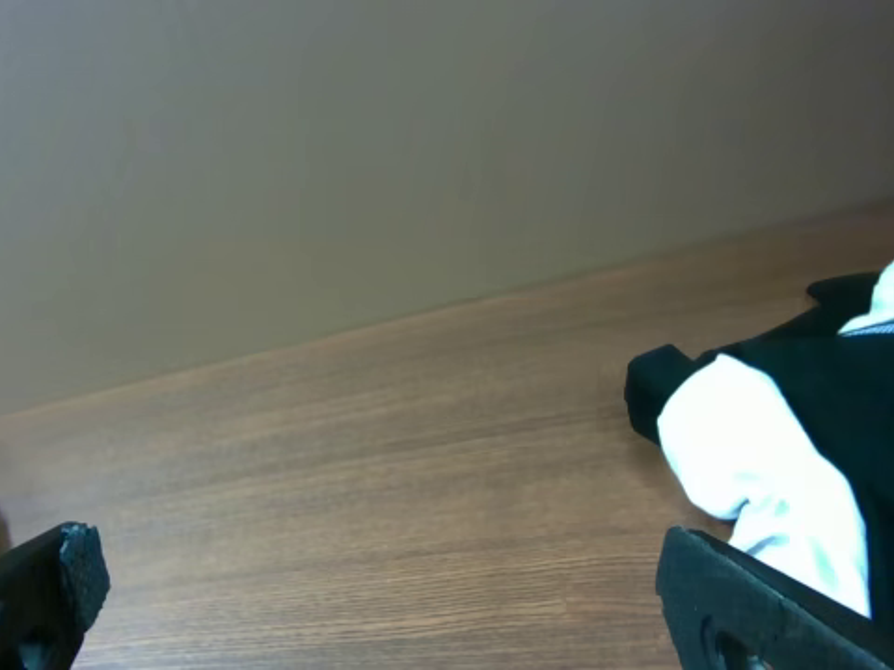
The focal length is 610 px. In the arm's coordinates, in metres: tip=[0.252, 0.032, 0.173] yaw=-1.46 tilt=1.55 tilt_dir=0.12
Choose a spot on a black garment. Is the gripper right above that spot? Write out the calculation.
Black garment: pixel (881, 391)
Spot straight below the gripper: below the picture
Gap right in the picture: about 0.225 m
Gap up in the picture: about 0.206 m
Picture right, in the arm's axes = (cos(yaw), sin(yaw)) = (cos(-1.46), sin(-1.46)) = (0.111, -0.994)
Picture up, in the arm's axes = (-sin(yaw), cos(yaw)) = (0.994, 0.111)
Move = gap right * picture right + gap up * picture up = 0.225 * (0.111, -0.994) + 0.206 * (0.994, 0.111) = (0.230, -0.201) m
Goal = tip + move = (0.252, 0.032) + (0.230, -0.201) = (0.482, -0.169) m
Length of the move = sqrt(0.230^2 + (-0.201)^2) = 0.305 m
Lined up (within 0.02 m)? 0.305 >= 0.02, so no
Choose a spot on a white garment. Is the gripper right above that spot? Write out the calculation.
White garment: pixel (757, 477)
Spot straight below the gripper: below the picture
Gap right in the picture: about 0.134 m
Gap up in the picture: about 0.157 m
Picture right, in the arm's axes = (cos(yaw), sin(yaw)) = (cos(-1.46), sin(-1.46)) = (0.111, -0.994)
Picture up, in the arm's axes = (-sin(yaw), cos(yaw)) = (0.994, 0.111)
Move = gap right * picture right + gap up * picture up = 0.134 * (0.111, -0.994) + 0.157 * (0.994, 0.111) = (0.171, -0.116) m
Goal = tip + move = (0.252, 0.032) + (0.171, -0.116) = (0.423, -0.084) m
Length of the move = sqrt(0.171^2 + (-0.116)^2) = 0.207 m
Lined up (within 0.02 m)? 0.207 >= 0.02, so no
